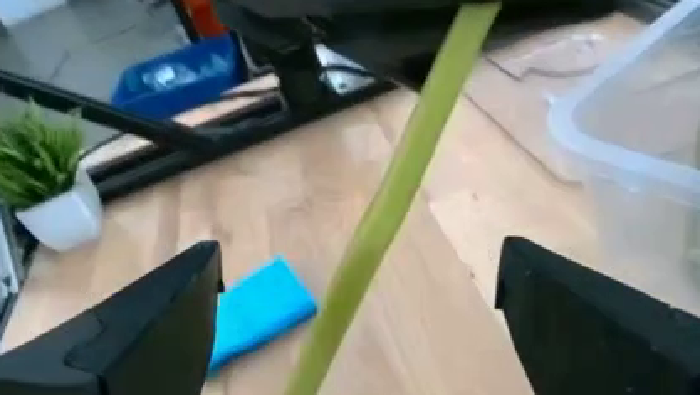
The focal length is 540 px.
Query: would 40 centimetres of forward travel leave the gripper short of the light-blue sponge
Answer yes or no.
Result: No
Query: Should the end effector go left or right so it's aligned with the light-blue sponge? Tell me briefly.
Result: left
